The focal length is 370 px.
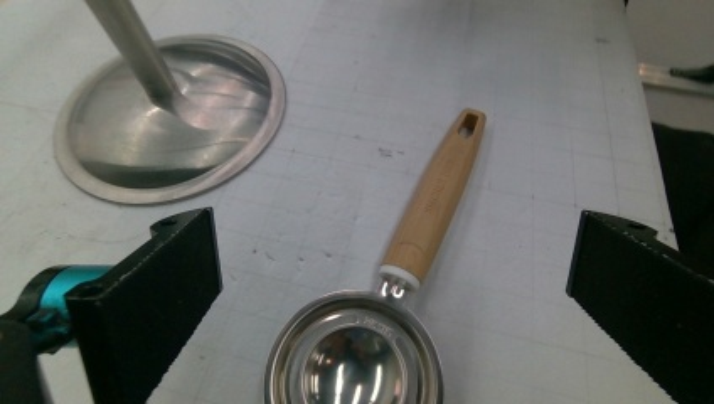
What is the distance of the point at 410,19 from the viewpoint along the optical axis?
0.29 metres

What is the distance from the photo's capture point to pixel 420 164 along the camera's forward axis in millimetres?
222

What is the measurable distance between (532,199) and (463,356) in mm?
98

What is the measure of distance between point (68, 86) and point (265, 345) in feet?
0.77

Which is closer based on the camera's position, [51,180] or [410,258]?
[410,258]

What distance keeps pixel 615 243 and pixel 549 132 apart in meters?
0.18

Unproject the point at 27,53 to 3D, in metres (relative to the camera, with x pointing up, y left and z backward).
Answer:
(0.112, 0.248, -0.273)

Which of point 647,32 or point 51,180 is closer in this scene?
point 51,180

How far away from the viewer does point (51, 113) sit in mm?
243

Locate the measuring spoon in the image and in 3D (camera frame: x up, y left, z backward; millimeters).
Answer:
(396, 295), at (-44, -18, -172)

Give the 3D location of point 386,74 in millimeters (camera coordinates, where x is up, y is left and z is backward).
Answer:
(91, -21, -261)

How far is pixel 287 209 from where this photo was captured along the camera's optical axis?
0.678 ft

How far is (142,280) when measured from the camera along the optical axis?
0.210ft

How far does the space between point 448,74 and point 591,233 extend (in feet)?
0.66

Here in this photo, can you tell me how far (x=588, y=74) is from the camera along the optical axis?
0.856 ft

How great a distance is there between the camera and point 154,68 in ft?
0.69

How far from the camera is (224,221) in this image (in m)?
0.20

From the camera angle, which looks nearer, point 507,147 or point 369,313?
point 369,313
